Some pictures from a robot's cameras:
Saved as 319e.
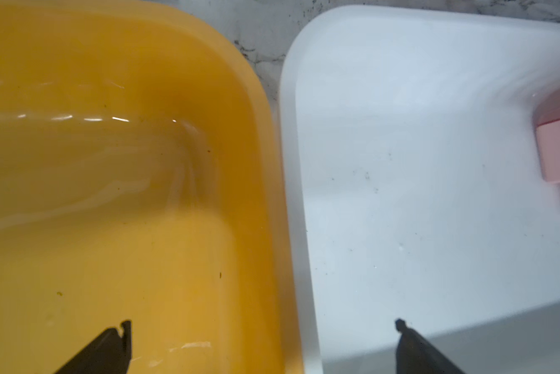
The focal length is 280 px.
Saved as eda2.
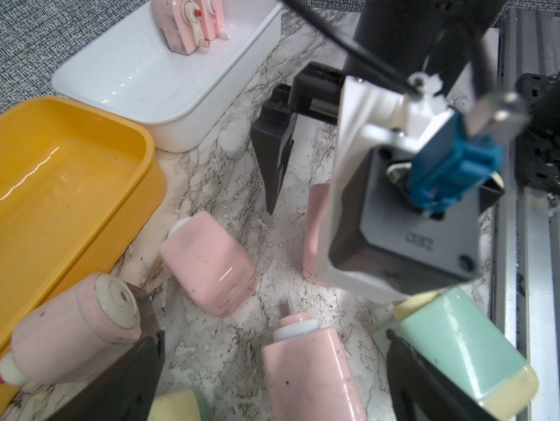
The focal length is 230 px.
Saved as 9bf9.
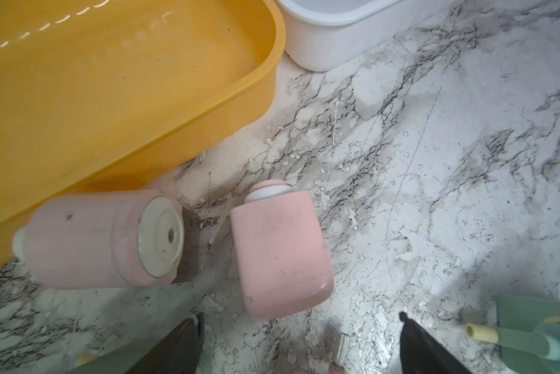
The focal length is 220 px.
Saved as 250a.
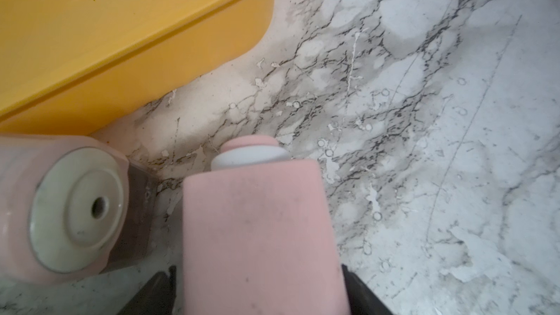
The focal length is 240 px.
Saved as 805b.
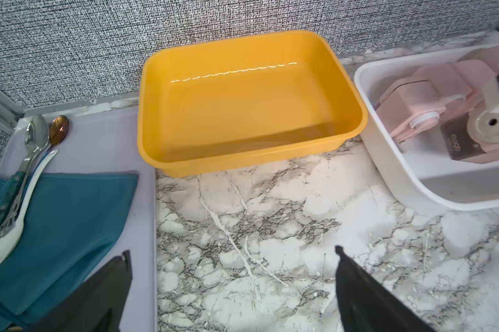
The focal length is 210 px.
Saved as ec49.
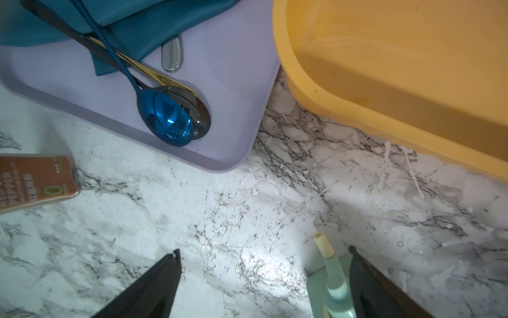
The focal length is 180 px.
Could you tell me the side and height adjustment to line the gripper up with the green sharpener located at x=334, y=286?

right: 0.049 m, down: 0.034 m

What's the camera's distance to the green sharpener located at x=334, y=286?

around 0.117 m

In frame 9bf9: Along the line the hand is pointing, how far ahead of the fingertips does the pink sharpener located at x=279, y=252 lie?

around 0.035 m

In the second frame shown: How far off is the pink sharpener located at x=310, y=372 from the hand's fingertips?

around 0.064 m

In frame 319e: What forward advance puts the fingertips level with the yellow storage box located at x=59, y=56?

around 0.075 m

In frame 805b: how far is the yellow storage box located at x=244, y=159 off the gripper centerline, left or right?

right: 0.025 m

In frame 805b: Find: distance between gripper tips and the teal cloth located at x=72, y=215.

around 0.329 m

